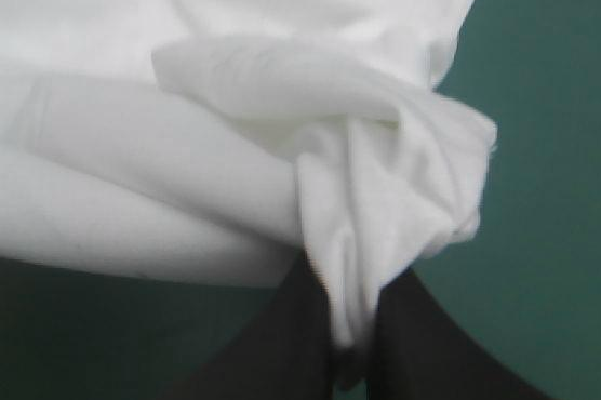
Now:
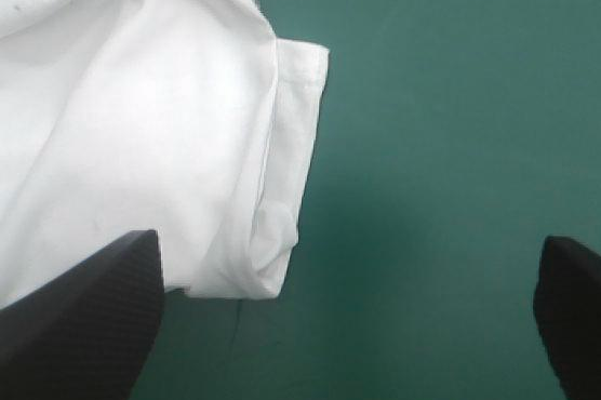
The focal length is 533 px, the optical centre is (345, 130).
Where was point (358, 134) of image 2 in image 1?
[520, 3]
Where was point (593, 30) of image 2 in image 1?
out of view
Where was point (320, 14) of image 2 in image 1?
out of view
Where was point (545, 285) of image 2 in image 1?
on the gripper
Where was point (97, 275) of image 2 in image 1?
on the gripper
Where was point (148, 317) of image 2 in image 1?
on the gripper
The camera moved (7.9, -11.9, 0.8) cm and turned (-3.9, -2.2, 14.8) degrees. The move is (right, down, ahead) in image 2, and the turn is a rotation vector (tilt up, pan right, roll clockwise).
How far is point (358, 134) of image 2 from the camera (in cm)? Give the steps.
Match in image 1: (520, 3)
Lens distortion: small
With the camera's turn undone = (520, 3) rotated by (3.9, 2.2, -14.8) degrees = (502, -82)
Parallax in y = -82 - 134 = -216 px
Pixels from centre = -82 - 130 = -212 px
Depth = (focal length × move down - pixels from centre × move ahead) / parallax = (533 × (-11.9) - (-212) × 0.8) / (-216) = (-6342.7 - (-169.6)) / (-216) = -6173.1 / (-216) = 28.6 cm
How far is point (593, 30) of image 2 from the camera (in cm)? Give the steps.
Match in image 1: out of view, so can't triangulate
Estimated depth ≈ 29.4 cm
